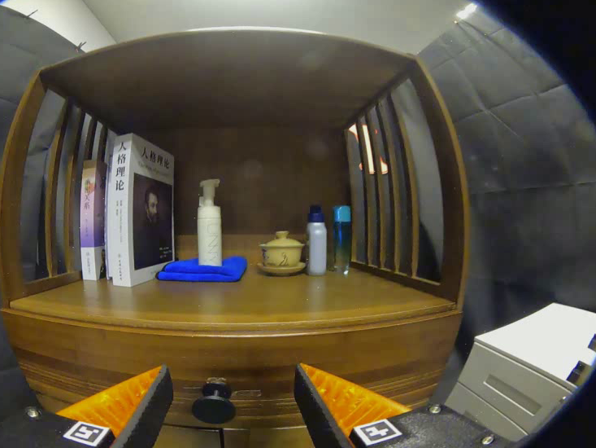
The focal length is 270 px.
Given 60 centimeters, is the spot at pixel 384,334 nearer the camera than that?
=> yes
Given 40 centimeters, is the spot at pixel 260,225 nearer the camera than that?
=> no
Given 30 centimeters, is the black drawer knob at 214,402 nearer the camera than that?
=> yes
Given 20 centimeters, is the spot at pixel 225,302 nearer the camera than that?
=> no
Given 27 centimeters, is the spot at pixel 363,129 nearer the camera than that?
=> no
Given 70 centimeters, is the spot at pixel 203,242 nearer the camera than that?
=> yes
